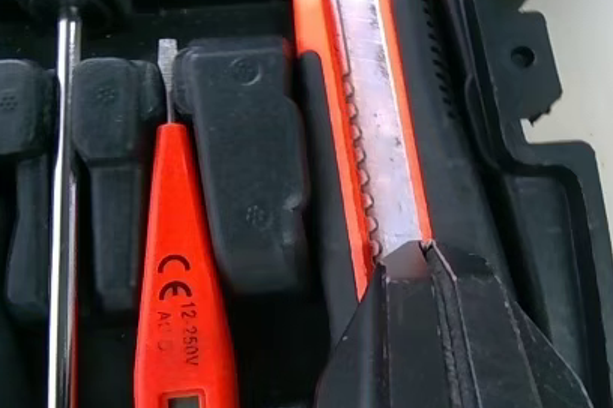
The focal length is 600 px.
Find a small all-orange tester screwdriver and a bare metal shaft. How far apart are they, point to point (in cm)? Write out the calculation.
Small all-orange tester screwdriver: at (182, 365), depth: about 10.2 cm
Bare metal shaft: at (62, 305), depth: about 10.4 cm
Offset in the image plane: about 2.4 cm
Depth offset = 10.4 - 10.2 = 0.2 cm
Distance = sqrt(offset in the image plane^2 + depth offset^2) = sqrt(2.4^2 + 0.2^2) = 2.4 cm
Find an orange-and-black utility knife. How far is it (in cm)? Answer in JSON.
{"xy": [371, 123], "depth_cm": 11.8}
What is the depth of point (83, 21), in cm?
12.0
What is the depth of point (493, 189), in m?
0.115
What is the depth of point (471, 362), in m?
0.066
